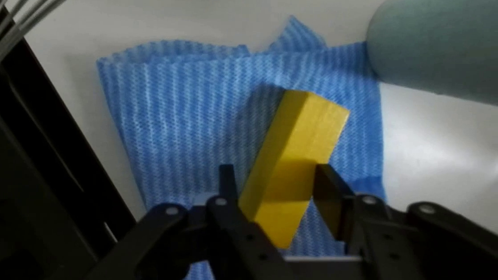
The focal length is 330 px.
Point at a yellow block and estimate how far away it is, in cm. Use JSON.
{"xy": [293, 163], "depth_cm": 16.6}
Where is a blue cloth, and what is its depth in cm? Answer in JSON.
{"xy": [178, 128], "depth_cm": 16.8}
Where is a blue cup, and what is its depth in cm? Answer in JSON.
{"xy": [440, 44], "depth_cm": 13.9}
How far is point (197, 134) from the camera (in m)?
0.173
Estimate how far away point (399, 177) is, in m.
0.223
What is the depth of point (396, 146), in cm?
21.7
